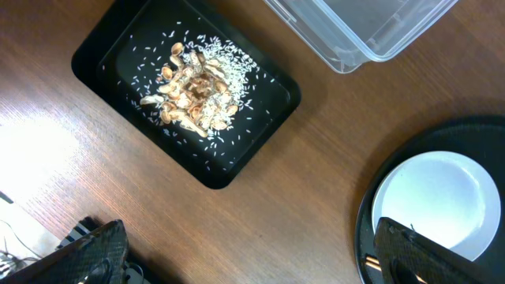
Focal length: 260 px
- Still short of the round tray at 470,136 after the jaws advance 40 centimeters straight ahead? Reply YES or NO.
- NO.
- I need to line up with the plate at 437,196. How far sideways?
- Estimate: 28.0 centimeters right.
- With respect to the gripper, is the round tray located on the left or on the right?
- Should be right.
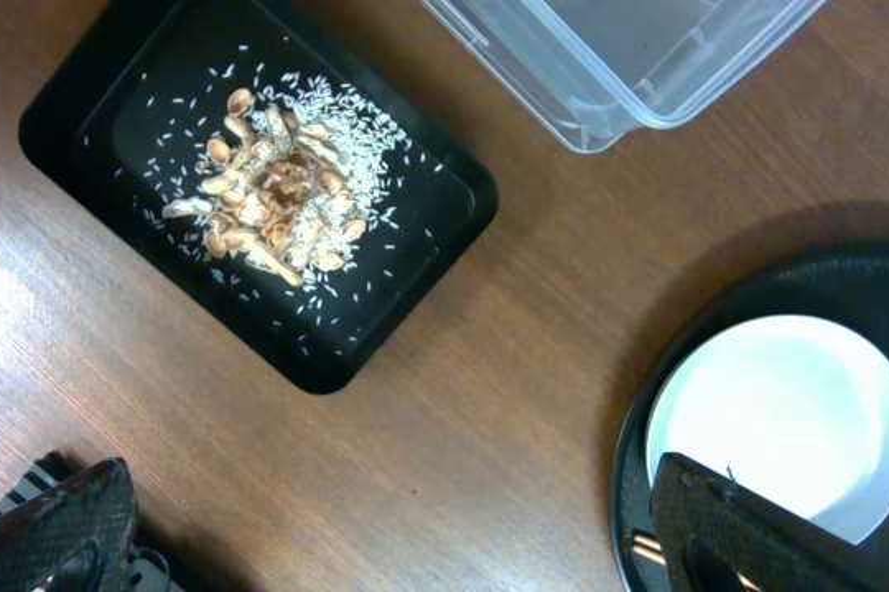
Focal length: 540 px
- Still short of the plate at 782,408 after the jaws advance 14 centimeters straight ahead? Reply YES or NO.
- YES.
- I need to line up with the plate at 782,408. How far sideways?
- Estimate: 27.3 centimeters right.
